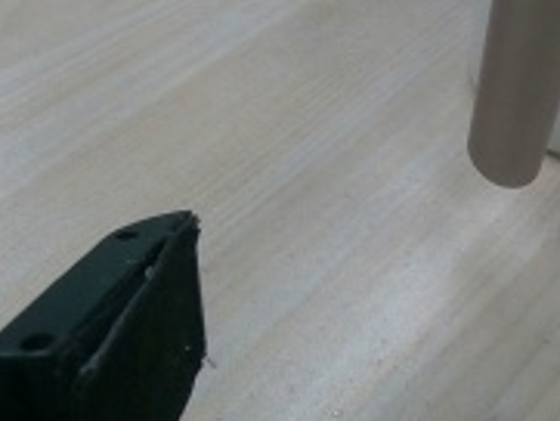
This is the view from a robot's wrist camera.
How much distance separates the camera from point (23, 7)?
24.5 cm from the camera.
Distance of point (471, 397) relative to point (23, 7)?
The distance is about 19.6 cm.
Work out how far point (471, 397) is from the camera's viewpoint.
I'd estimate 14.2 cm.
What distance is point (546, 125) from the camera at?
Close to 13.0 cm.
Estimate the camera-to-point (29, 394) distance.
Approximately 6.8 cm.
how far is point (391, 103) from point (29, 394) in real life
They're about 15.1 cm apart.
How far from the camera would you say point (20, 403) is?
I'd estimate 6.9 cm.
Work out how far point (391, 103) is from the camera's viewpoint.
Roughly 19.9 cm.
